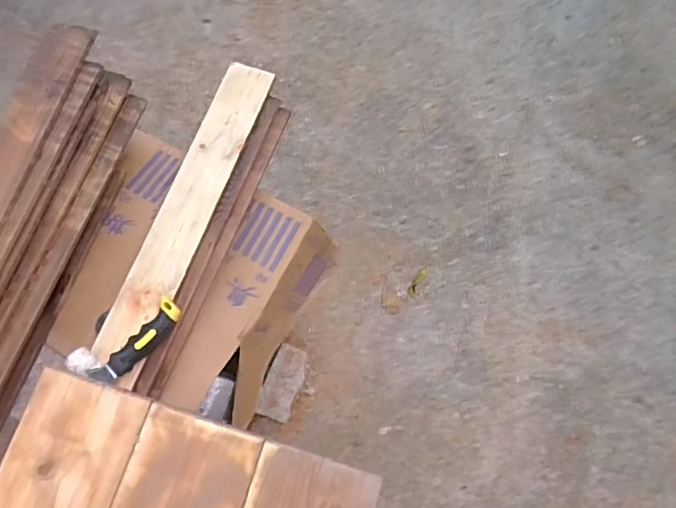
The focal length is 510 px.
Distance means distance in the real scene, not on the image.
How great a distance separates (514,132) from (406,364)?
0.75 m

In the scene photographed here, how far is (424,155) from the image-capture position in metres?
1.41

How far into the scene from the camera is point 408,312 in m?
1.29

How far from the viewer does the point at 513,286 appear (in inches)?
49.03

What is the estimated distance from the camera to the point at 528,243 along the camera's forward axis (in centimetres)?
134.9

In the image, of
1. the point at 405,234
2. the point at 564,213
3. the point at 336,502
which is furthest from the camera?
the point at 564,213

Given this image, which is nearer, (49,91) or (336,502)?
(336,502)

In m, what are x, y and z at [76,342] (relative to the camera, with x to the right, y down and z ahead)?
(-0.396, 0.134, 0.775)

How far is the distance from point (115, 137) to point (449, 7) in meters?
1.22

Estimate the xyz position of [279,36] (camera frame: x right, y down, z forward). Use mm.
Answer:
(-183, -674, 1583)

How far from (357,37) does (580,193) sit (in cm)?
84.3

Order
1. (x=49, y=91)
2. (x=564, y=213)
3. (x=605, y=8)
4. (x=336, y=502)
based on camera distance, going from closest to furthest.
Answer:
(x=336, y=502)
(x=49, y=91)
(x=564, y=213)
(x=605, y=8)

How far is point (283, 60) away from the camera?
1590mm

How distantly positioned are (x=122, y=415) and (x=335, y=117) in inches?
48.40

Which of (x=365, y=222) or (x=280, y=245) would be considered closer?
(x=280, y=245)

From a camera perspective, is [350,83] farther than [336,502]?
Yes

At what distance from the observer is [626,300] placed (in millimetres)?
1237

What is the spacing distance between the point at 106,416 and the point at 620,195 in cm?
136.5

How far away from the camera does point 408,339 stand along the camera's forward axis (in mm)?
1271

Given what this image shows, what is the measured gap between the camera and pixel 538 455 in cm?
116.9

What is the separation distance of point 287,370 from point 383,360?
233 millimetres

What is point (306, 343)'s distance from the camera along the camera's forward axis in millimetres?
1245

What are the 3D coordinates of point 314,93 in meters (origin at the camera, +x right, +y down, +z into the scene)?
(-0.072, -0.489, 1.556)
